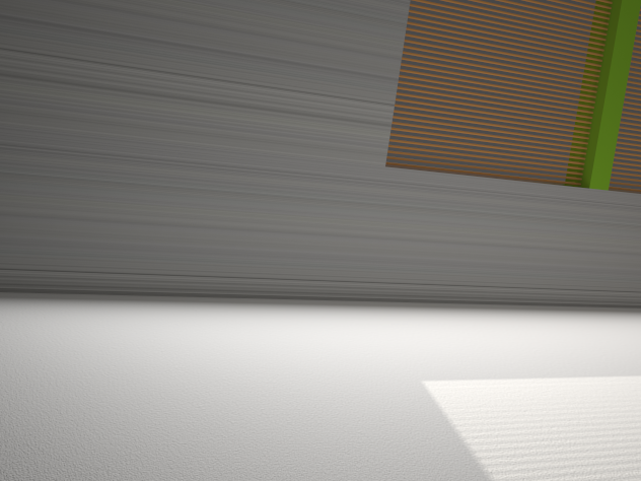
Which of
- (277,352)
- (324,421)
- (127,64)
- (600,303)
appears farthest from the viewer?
(600,303)

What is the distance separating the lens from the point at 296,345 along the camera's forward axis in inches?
139

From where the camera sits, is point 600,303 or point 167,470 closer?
point 167,470

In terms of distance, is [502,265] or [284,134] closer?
[284,134]

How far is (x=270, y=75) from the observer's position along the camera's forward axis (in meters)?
3.96

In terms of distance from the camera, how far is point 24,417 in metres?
2.56

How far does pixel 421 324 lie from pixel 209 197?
1.11 metres

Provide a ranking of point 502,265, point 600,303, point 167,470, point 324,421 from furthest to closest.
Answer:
point 600,303, point 502,265, point 324,421, point 167,470

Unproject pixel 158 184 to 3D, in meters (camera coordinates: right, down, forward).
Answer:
(-0.69, -0.24, 3.88)

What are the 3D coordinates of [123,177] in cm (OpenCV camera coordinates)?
(-82, -27, 381)

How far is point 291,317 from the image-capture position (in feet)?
12.9

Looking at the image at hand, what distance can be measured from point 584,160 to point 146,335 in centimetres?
265

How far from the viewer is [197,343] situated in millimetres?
3400

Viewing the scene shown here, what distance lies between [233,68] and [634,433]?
7.18ft

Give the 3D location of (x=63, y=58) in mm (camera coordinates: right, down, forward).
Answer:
(-1019, -726, 3616)

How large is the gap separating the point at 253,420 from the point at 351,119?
1824mm

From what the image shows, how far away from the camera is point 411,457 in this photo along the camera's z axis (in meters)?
2.62

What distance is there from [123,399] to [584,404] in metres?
1.64

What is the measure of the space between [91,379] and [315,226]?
1.55 m

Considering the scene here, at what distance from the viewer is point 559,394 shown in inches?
132

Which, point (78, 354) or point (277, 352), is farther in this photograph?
point (277, 352)

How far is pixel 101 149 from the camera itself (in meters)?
3.75

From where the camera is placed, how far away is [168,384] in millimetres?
2950
